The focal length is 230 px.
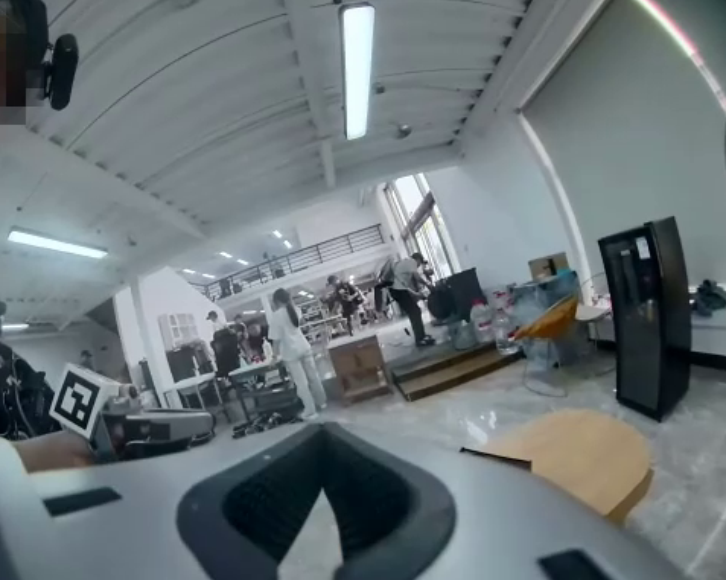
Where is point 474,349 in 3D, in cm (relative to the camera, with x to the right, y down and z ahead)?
(138.9, 70.7, 271.1)

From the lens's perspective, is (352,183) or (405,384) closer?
(405,384)

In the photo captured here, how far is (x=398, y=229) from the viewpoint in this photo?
603.5 centimetres

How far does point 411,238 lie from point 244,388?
5150 mm

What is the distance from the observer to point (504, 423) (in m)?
1.420

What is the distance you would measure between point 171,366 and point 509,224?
5382 millimetres

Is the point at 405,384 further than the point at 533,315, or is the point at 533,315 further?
the point at 405,384

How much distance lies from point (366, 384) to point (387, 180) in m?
2.755

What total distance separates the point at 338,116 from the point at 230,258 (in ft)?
13.885

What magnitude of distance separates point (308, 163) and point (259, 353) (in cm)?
254.9

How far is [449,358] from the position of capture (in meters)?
2.654

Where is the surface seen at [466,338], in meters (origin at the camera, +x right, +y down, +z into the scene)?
(1.332, 0.598, 2.832)

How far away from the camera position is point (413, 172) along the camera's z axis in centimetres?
315.1

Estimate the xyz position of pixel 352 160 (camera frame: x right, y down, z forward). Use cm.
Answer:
(-9.7, -169.8, 283.2)

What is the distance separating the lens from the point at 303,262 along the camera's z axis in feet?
17.417

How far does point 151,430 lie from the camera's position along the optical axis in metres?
0.159

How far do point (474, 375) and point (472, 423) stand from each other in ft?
2.750

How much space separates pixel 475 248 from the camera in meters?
3.719

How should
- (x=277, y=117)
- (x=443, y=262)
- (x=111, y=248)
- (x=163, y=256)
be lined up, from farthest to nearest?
(x=443, y=262)
(x=163, y=256)
(x=111, y=248)
(x=277, y=117)

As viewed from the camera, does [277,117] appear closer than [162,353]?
Yes

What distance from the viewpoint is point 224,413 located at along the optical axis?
8.565 feet

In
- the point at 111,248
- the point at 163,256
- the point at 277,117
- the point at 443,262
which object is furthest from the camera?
the point at 443,262

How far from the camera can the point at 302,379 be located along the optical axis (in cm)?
243.9
